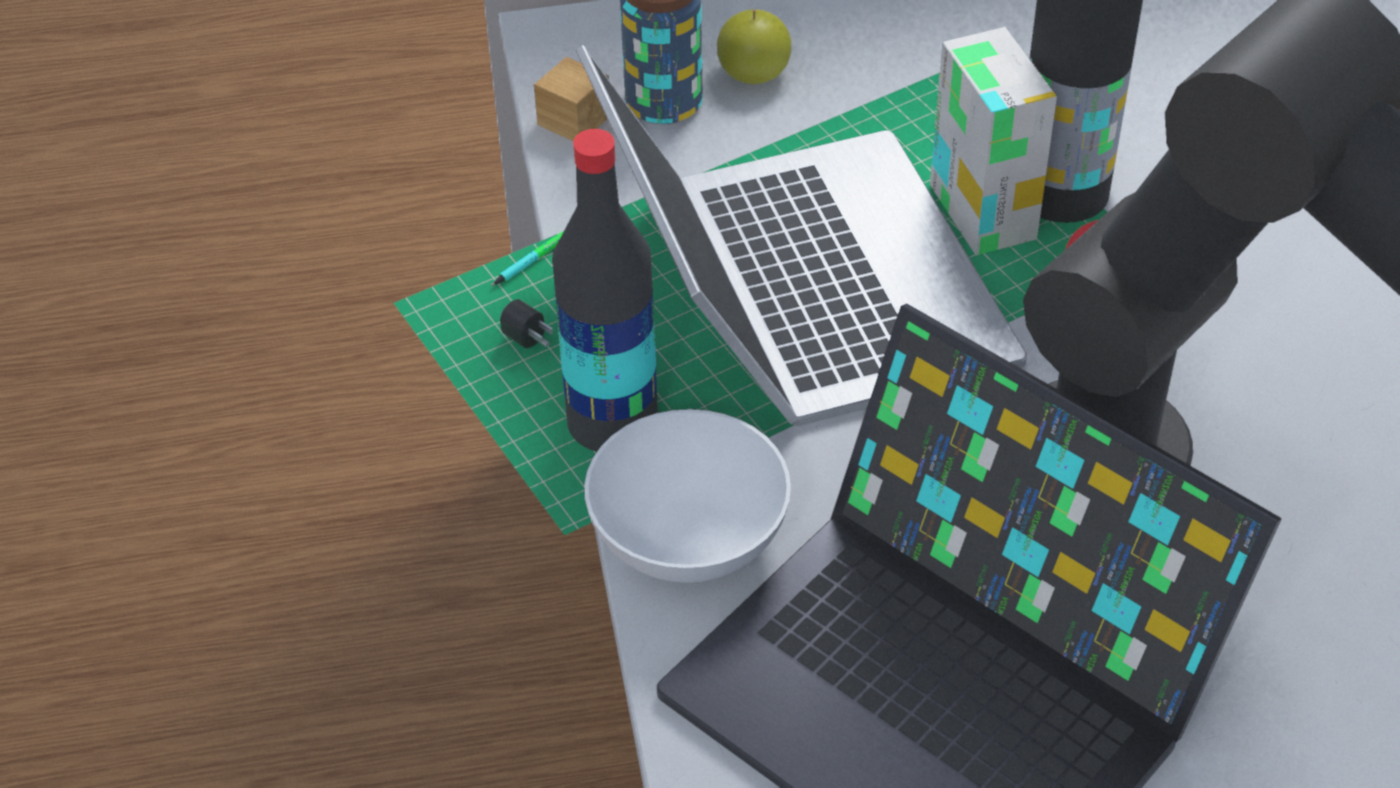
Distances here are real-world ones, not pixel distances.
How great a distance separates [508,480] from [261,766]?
486mm

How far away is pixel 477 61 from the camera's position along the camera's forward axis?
3.215 meters

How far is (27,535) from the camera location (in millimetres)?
2602

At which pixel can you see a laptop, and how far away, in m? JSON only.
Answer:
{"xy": [982, 595], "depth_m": 1.598}

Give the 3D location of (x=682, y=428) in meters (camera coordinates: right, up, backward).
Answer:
(-0.014, -0.028, -1.693)

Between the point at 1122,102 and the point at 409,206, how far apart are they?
139.9 cm

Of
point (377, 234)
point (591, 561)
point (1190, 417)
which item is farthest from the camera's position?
point (377, 234)

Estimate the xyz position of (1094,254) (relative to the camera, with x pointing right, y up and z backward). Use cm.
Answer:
(28.4, 10.0, -152.4)

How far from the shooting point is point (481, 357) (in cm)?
180.9

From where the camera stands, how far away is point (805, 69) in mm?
2065

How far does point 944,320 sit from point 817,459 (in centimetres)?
18.5

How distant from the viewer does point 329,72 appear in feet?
10.505

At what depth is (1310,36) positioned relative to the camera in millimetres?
1326

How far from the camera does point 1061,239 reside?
6.225 feet

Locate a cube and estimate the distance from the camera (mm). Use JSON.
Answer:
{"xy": [567, 100], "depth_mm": 1962}

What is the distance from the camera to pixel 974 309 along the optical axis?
182.3cm

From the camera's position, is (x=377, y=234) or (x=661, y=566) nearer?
(x=661, y=566)

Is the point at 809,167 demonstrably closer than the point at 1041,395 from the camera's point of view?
No

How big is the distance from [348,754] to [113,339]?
760 mm
